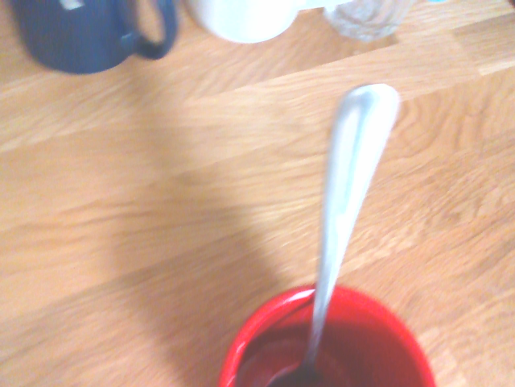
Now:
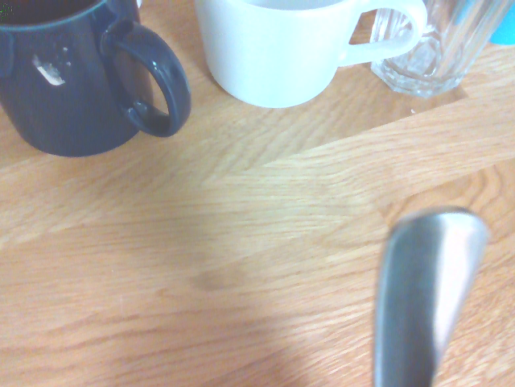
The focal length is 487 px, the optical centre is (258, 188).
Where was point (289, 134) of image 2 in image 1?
[254, 65]
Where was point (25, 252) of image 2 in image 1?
[37, 151]
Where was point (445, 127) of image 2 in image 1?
[381, 66]
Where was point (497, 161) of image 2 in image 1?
[419, 95]
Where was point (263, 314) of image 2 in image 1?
[232, 204]
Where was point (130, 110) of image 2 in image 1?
[126, 36]
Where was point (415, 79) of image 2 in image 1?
[359, 25]
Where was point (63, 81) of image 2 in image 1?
[72, 8]
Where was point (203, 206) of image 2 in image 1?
[184, 121]
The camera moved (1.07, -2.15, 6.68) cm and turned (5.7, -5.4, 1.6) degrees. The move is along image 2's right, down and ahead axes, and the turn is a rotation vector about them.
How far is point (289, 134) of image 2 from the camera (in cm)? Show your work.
In image 1: (254, 65)
Lens distortion: small
Without the rotation = (254, 65) rotated by (-5.7, 5.4, -1.6) degrees = (297, 115)
Shift in y = 115 - 134 = -19 px
Pixels from centre = 115 - 188 = -73 px
Depth = (focal length · move down - pixels from centre · move ahead) / shift = (487 · (-2.15) - (-73) · 6.68) / (-19) = (-1047.05 - (-487.64)) / (-19) = -559.41 / (-19) = 29.4 cm
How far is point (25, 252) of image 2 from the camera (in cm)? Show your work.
In image 1: (37, 151)
Lens distortion: small
Without the rotation = (37, 151) rotated by (-5.7, 5.4, -1.6) degrees = (90, 205)
Shift in x = 90 - 25 = 65 px
Pixels from centre = 90 - 258 = -168 px
Depth = (focal length · move right - pixels from centre · move ahead) / shift = (487 · 1.07 - (-168) · 6.68) / 65 = (521.09 - (-1122.24)) / 65 = 1643.33 / 65 = 25.3 cm
